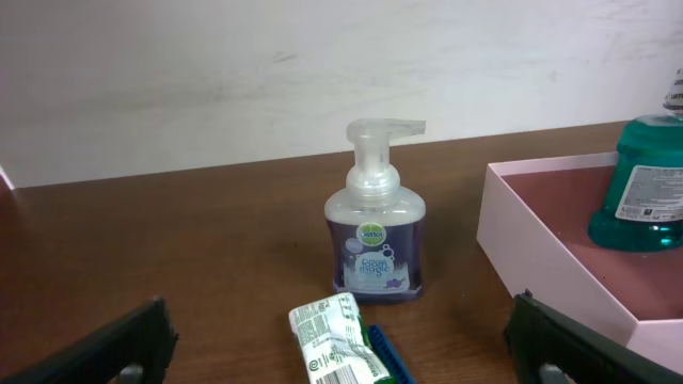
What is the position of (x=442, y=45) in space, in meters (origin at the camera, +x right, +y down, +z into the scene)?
(0.161, -0.238, 0.557)

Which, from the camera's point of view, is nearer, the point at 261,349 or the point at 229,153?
the point at 261,349

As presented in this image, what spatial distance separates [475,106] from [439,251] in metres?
0.348

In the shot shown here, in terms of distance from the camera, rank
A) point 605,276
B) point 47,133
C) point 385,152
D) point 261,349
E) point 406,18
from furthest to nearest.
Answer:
point 47,133 → point 406,18 → point 605,276 → point 261,349 → point 385,152

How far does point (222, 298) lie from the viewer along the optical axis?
0.339m

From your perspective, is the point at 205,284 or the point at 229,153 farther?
the point at 229,153

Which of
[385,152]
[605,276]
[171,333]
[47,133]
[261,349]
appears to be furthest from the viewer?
[47,133]

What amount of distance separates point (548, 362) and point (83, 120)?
70.3 cm

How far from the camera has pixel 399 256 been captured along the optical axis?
285 millimetres

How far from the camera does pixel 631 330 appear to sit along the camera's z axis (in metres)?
0.173

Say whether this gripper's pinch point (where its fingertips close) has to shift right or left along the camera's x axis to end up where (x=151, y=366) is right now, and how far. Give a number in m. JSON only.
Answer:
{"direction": "left", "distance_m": 0.046}

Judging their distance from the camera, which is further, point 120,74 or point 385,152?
point 120,74

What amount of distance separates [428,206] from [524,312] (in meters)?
0.369

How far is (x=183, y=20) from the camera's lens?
0.512m

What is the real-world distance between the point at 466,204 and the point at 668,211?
192 millimetres

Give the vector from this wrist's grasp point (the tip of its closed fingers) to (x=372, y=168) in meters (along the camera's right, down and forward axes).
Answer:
(0.023, -0.052, 0.162)

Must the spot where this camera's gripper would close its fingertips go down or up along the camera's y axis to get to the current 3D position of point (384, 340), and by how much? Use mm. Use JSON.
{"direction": "down", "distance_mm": 83}

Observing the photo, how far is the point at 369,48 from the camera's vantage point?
0.551m

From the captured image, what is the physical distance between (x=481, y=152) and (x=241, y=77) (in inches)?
16.34

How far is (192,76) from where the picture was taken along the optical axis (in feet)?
1.807

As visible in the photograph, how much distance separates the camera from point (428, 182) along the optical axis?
0.503 meters

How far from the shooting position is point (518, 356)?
0.089m

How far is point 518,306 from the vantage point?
0.297ft

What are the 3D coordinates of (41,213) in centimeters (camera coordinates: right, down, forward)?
(-46.1, 3.2, 52.4)

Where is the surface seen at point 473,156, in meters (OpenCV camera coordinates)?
(0.215, -0.060, 0.569)

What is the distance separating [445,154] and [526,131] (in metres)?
0.182

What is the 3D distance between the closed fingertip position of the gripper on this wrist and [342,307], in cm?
19.0
